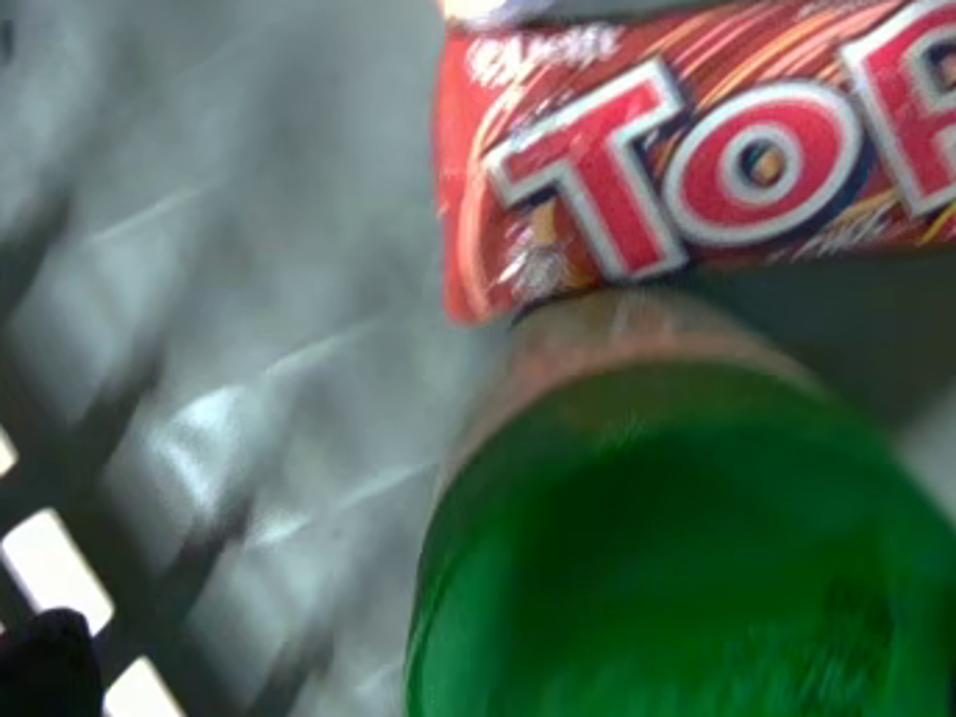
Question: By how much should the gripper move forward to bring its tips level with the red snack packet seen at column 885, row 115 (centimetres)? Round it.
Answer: approx. 7 centimetres

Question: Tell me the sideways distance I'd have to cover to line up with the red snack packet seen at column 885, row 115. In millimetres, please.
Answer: 59 millimetres to the right

